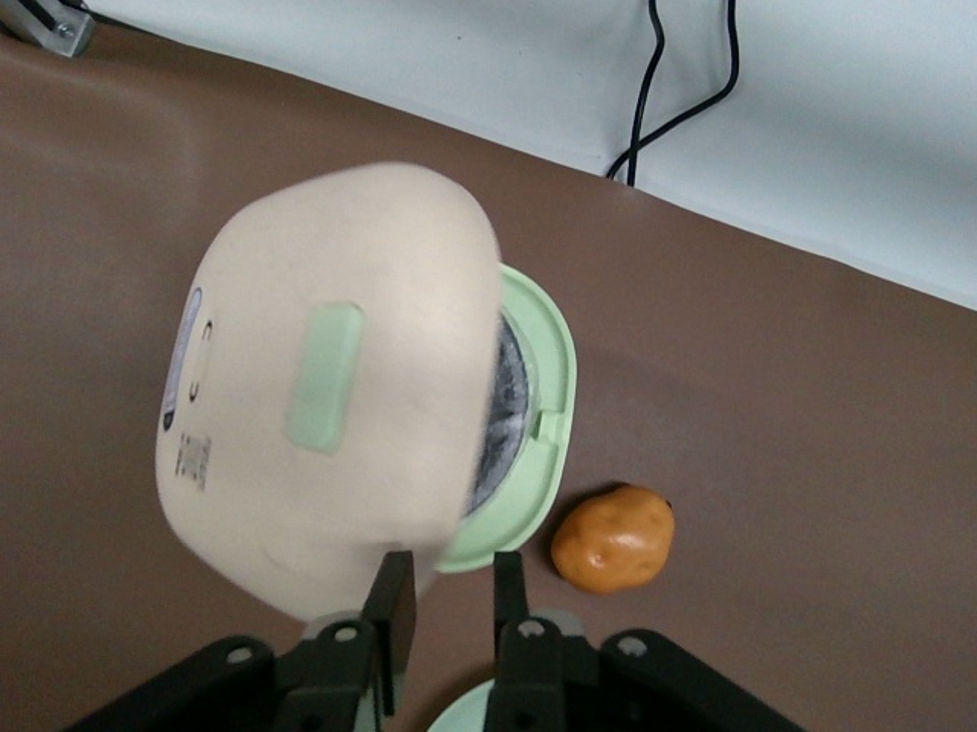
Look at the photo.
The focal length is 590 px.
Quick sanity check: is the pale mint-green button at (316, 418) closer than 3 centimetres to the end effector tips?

Nope

